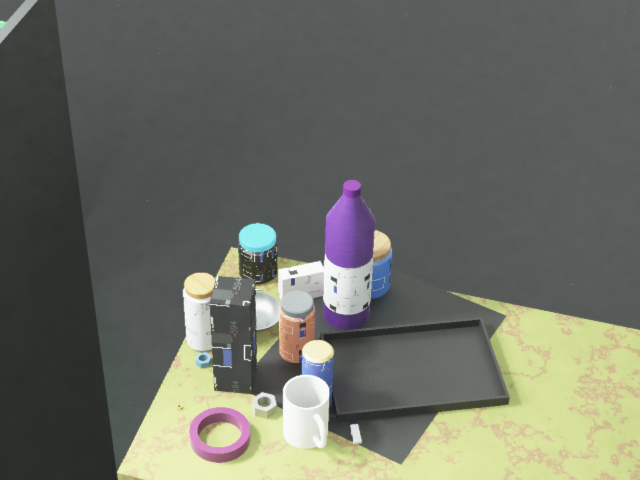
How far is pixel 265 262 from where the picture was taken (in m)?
2.48

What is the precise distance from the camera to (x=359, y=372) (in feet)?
7.68

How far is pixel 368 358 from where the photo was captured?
2.37 metres

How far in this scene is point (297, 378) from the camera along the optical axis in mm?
2198

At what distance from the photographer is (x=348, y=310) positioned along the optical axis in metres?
2.39

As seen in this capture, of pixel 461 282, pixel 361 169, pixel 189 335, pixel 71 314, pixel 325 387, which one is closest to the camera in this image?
pixel 325 387

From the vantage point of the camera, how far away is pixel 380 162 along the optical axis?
4.21 meters

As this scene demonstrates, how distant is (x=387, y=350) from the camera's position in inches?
93.85

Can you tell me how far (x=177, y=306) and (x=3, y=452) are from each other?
121.4cm

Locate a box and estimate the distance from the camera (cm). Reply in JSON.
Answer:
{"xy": [234, 334], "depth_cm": 220.5}

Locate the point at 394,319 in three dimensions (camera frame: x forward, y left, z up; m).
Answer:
(2.450, -0.141, -0.150)

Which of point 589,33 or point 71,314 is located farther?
point 589,33

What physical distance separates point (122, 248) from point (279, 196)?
0.53m

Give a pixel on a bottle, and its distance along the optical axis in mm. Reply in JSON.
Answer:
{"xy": [348, 260], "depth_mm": 2312}

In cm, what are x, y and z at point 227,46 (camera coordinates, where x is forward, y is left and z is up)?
(471.1, 33.6, 70.3)

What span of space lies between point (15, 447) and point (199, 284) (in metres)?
0.57

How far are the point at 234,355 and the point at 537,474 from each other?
55.2 cm

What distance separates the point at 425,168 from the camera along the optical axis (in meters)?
4.19

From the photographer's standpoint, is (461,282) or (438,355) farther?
(461,282)
